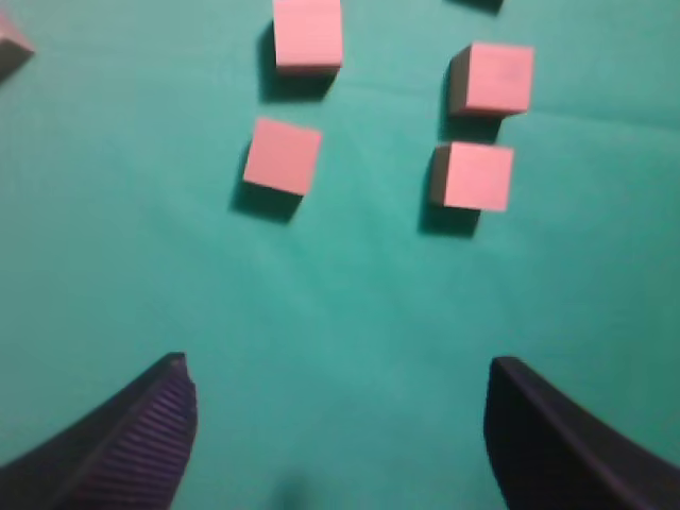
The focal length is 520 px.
The breadth of the pink cube @ (473, 172) is about 4 cm.
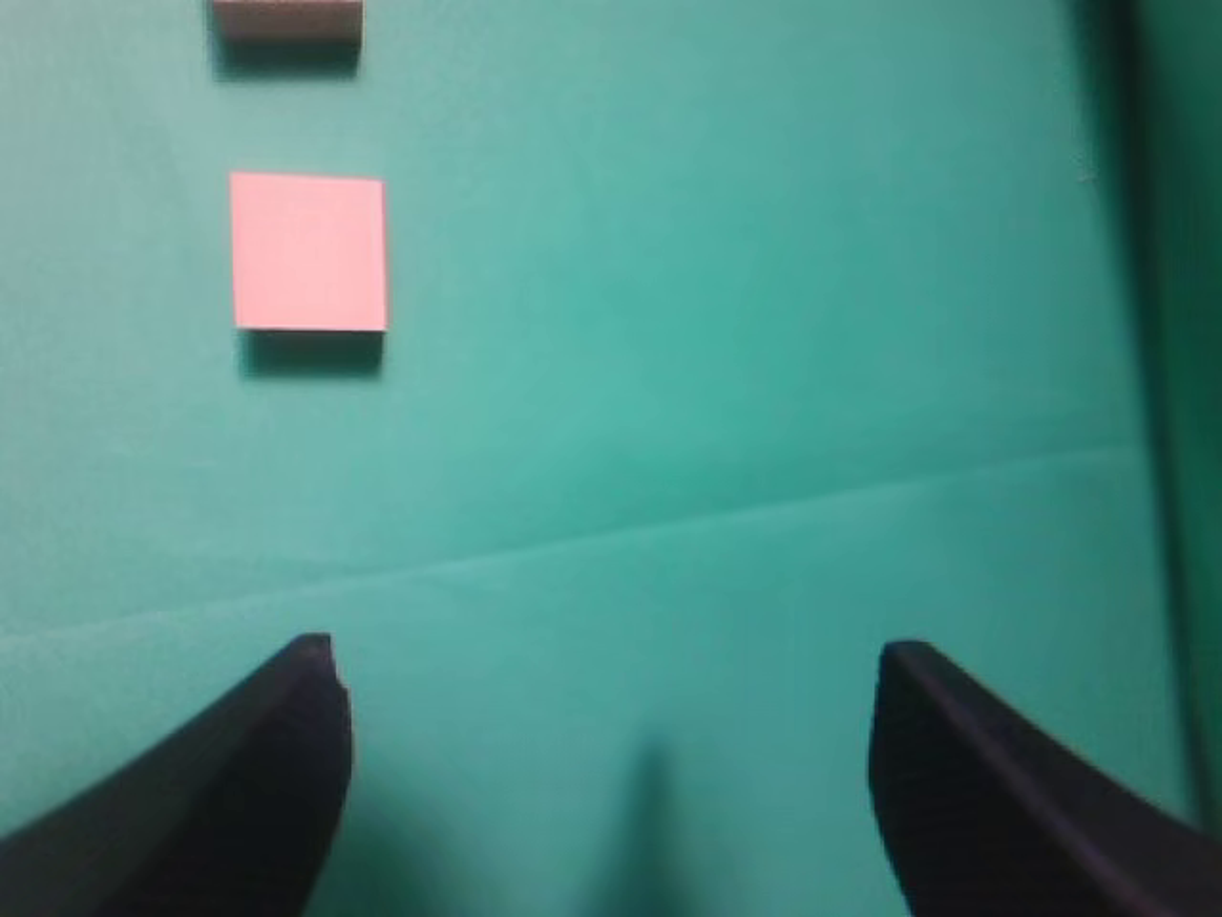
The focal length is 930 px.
The breadth of the cube @ (308, 230) is about 3 cm.
